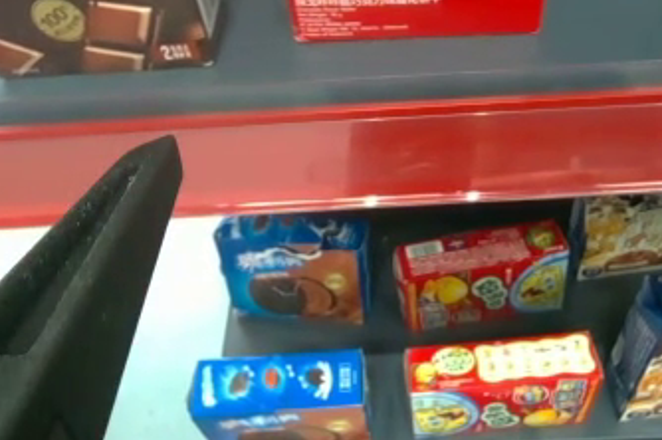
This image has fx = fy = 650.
The cookie box at (524,381), length end to end?
1) 20.3 centimeters
2) 12.9 centimeters
2

depth from camera for the cookie box at (524,381)
1) 42.8 centimeters
2) 129.1 centimeters
3) 61.9 centimeters
4) 89.4 centimeters
1

